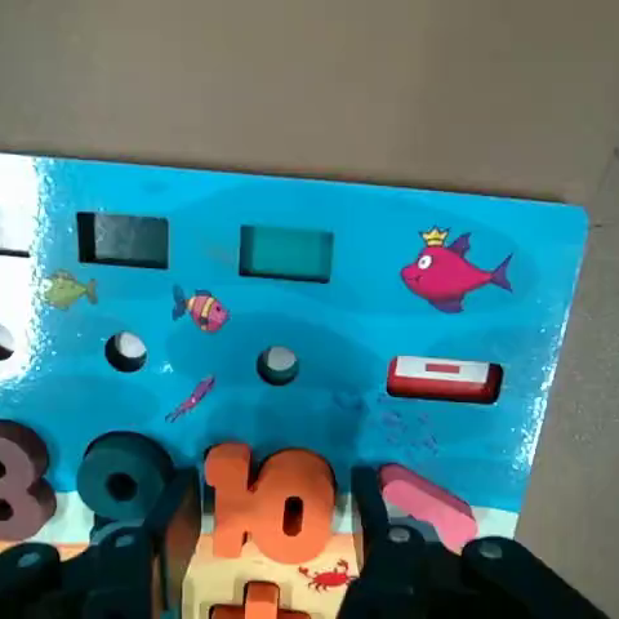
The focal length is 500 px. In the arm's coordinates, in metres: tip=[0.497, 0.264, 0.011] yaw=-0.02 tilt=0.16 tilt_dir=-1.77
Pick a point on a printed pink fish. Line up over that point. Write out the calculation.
Printed pink fish: pixel (205, 308)
Spot straight below the gripper: (279, 479)
Error right in the picture ≈ -0.022 m
Error up in the picture ≈ 0.055 m
Picture right, in the arm's axes = (cos(yaw), sin(yaw)) = (cos(-0.02), sin(-0.02)) = (1.000, -0.020)
Picture up, in the arm's axes = (-sin(yaw), cos(yaw)) = (0.020, 1.000)
Move = error right * picture right + error up * picture up = -0.022 * (1.000, -0.020) + 0.055 * (0.020, 1.000) = (-0.021, 0.055) m
Target = tip + move = (0.497, 0.264) + (-0.021, 0.055) = (0.476, 0.319) m
Distance to move = sqrt((-0.021)^2 + 0.055^2) = 0.059 m
Lined up to begin with (within 0.02 m)? 0.059 >= 0.02, so no
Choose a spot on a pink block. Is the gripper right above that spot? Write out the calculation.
Pink block: pixel (409, 490)
Spot straight below the gripper: (279, 479)
Error right in the picture ≈ 0.042 m
Error up in the picture ≈ -0.004 m
Picture right, in the arm's axes = (cos(yaw), sin(yaw)) = (cos(-0.02), sin(-0.02)) = (1.000, -0.020)
Picture up, in the arm's axes = (-sin(yaw), cos(yaw)) = (0.020, 1.000)
Move = error right * picture right + error up * picture up = 0.042 * (1.000, -0.020) + (-0.004) * (0.020, 1.000) = (0.042, -0.005) m
Target = tip + move = (0.497, 0.264) + (0.042, -0.005) = (0.539, 0.259) m
Distance to move = sqrt(0.042^2 + (-0.005)^2) = 0.042 m
Lined up (within 0.02 m)? 0.042 >= 0.02, so no
